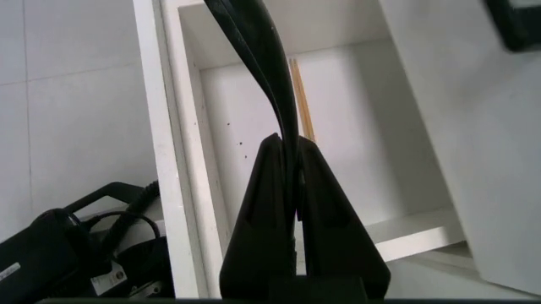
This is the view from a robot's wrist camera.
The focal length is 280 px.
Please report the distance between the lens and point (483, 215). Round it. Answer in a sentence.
Along the camera's viewing axis, point (483, 215) is 20 centimetres out.
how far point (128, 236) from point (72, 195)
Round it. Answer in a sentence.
Measured point to point, point (128, 236) and point (72, 195) are 37 centimetres apart.
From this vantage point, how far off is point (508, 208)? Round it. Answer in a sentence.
The range from the camera to point (508, 208) is 18 centimetres.
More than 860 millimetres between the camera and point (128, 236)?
No.
